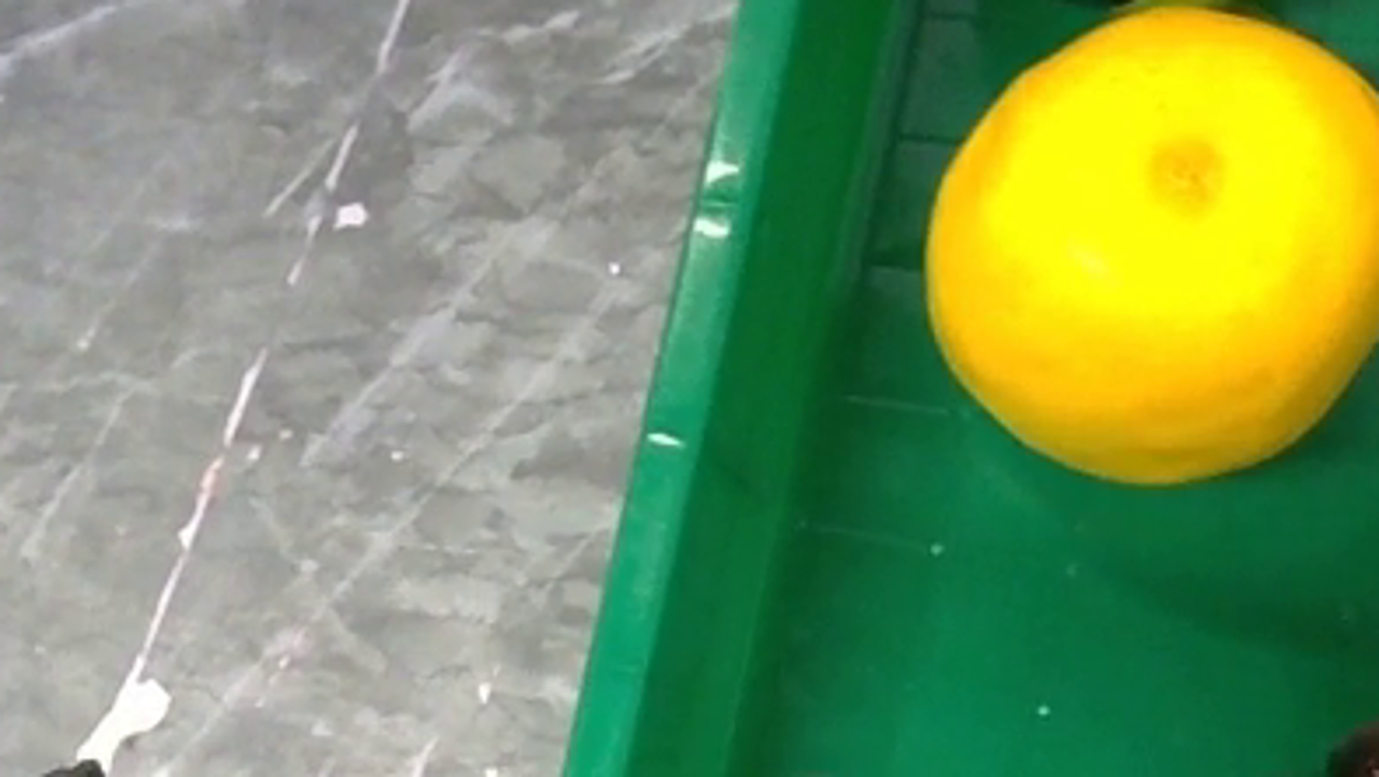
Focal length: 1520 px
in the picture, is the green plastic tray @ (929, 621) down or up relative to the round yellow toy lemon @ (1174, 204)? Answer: down
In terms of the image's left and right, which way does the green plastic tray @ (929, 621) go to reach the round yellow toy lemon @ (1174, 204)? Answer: right
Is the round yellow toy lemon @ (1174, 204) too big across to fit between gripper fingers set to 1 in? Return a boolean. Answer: true
